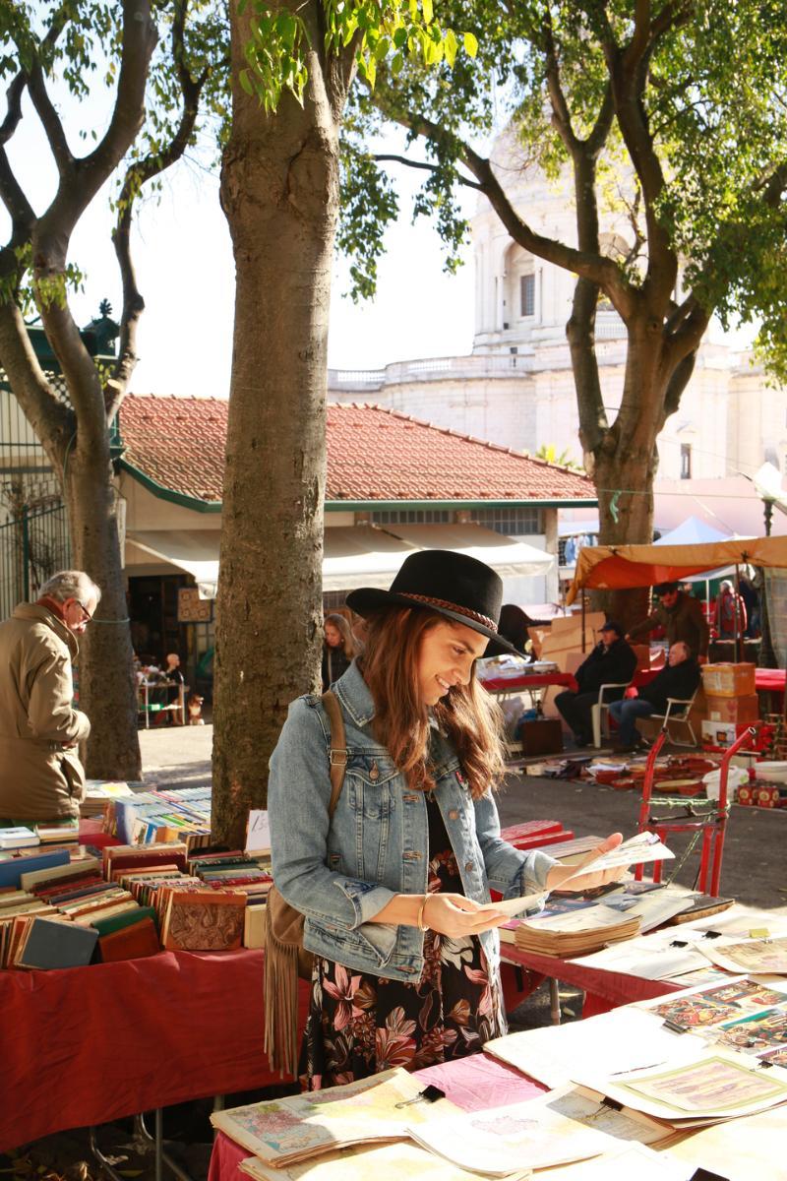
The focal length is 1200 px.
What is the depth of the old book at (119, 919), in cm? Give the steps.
Edge pixels: (93, 928), (154, 910)
Actual span ≈ 21.0 cm
Apparent span = sqrt((154 - 93)^2 + (928 - 910)^2) = 64 px
Distance = focal length * actual span / apparent span = 1200 * 21.0 / 64 = 393.8 cm
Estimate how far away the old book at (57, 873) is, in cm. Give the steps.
Edge pixels: (20, 879), (100, 863)
Actual span ≈ 30.2 cm
Apparent span = sqrt((100 - 20)^2 + (879 - 863)^2) = 82 px
Distance = focal length * actual span / apparent span = 1200 * 30.2 / 82 = 442.0 cm
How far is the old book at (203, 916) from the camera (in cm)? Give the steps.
Edge pixels: (161, 920), (244, 920)
Actual span ≈ 28.0 cm
Apparent span = 244 - 161 = 83 px
Distance = focal length * actual span / apparent span = 1200 * 28.0 / 83 = 404.8 cm
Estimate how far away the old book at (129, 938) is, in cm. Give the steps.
Edge pixels: (99, 949), (158, 935)
Actual span ≈ 20.2 cm
Apparent span = sqrt((158 - 99)^2 + (949 - 935)^2) = 61 px
Distance = focal length * actual span / apparent span = 1200 * 20.2 / 61 = 397.4 cm
